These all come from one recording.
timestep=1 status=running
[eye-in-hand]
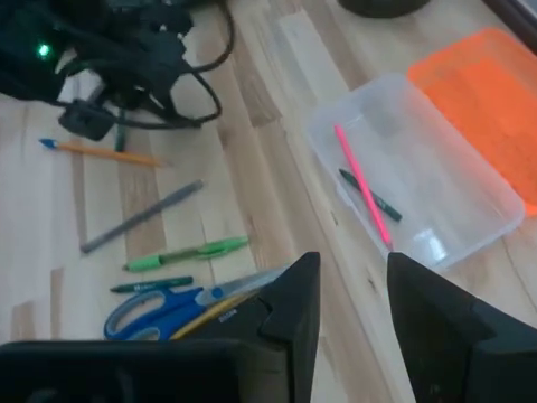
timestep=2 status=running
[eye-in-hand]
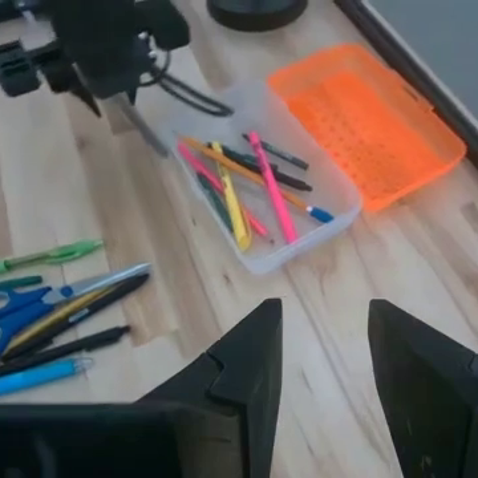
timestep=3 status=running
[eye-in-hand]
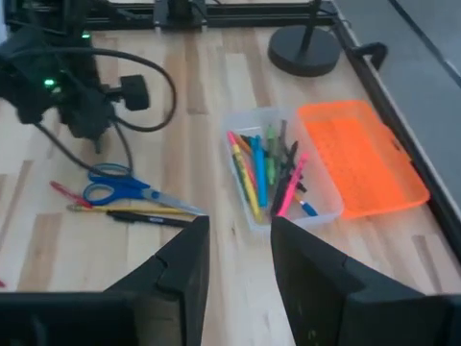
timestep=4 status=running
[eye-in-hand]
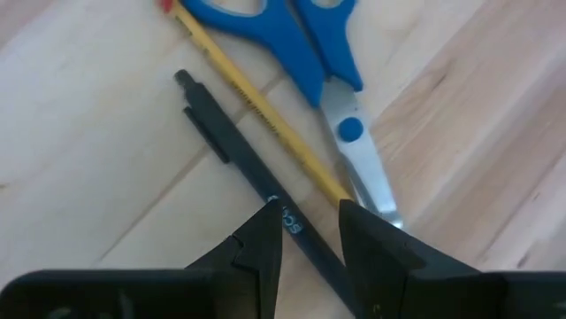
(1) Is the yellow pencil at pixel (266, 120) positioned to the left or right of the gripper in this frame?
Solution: Left
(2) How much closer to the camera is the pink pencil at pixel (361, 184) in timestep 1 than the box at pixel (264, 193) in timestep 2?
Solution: 3.0 in
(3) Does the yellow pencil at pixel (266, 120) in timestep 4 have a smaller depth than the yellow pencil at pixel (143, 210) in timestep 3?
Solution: Yes
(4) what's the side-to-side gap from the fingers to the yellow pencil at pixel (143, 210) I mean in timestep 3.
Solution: 4.3 in to the left
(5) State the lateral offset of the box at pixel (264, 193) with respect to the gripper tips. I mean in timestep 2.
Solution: 1.3 in to the left
